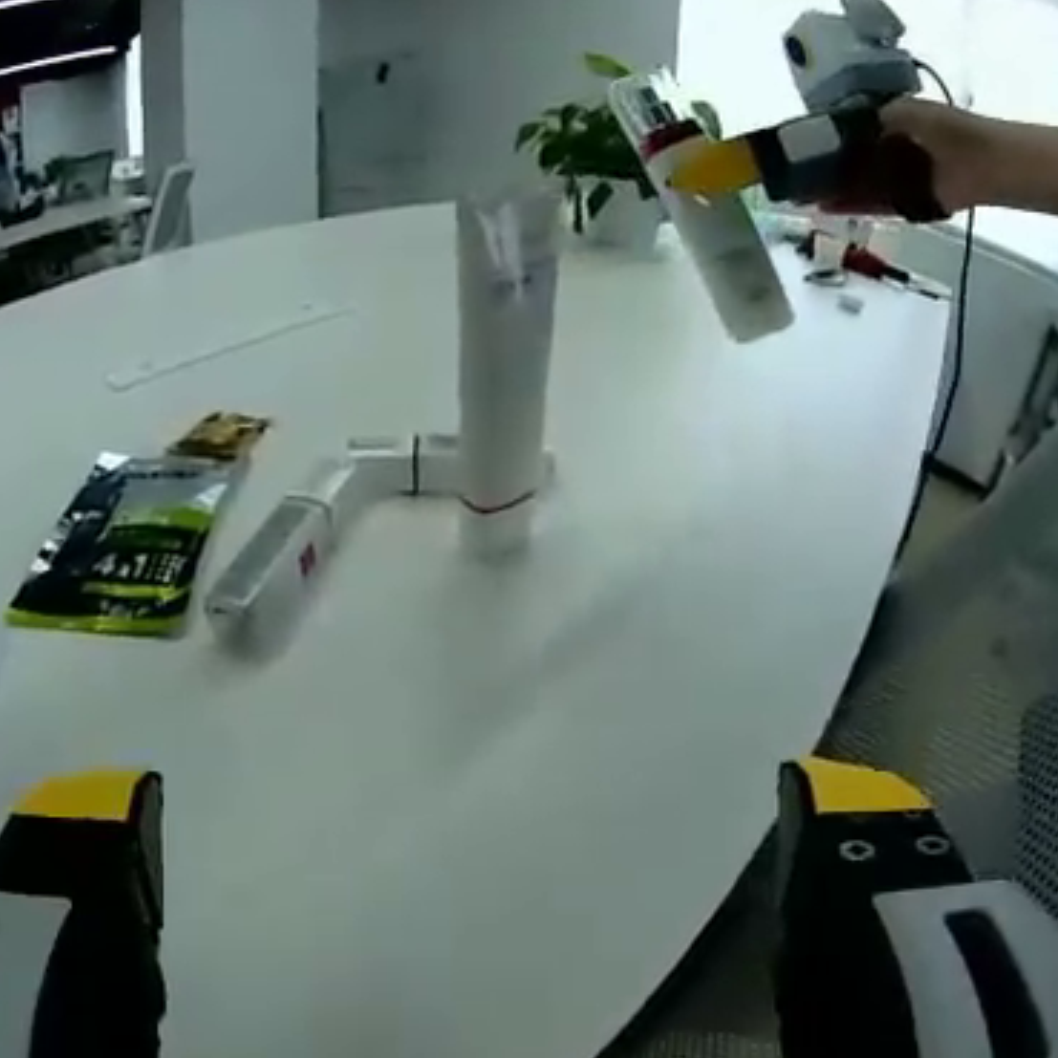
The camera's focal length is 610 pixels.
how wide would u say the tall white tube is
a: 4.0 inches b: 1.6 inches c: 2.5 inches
b

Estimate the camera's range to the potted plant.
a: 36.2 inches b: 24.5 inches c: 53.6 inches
a

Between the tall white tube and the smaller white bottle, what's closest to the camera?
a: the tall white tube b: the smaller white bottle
a

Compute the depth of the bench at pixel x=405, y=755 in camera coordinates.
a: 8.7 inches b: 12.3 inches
a

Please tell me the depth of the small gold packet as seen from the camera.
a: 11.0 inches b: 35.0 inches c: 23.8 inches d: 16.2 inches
d

